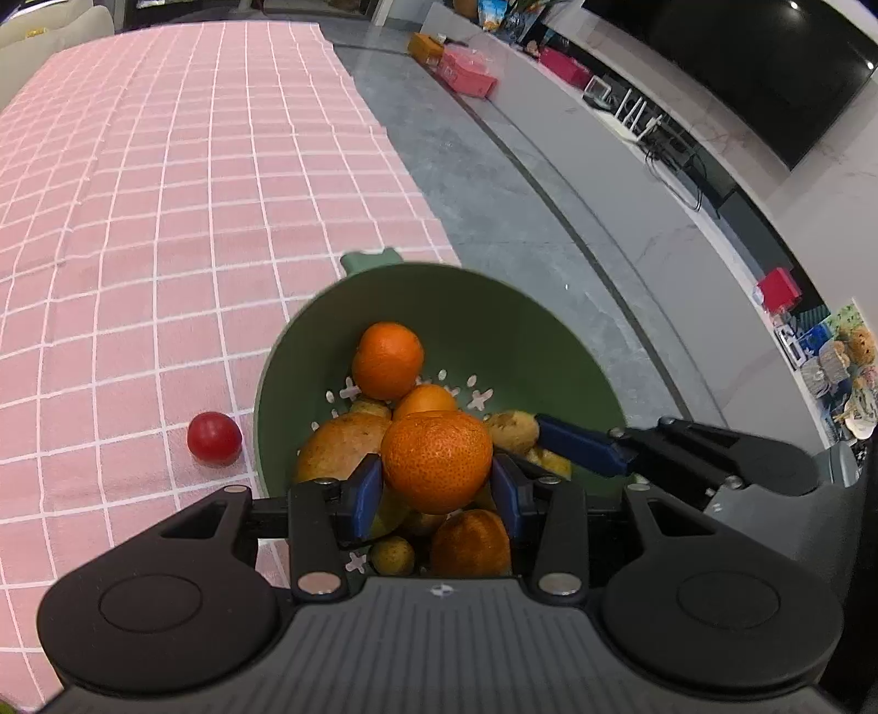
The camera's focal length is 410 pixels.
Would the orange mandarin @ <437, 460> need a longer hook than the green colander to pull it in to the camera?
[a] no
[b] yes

a

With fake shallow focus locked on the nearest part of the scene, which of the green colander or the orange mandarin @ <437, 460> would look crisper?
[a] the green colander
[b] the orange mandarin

b

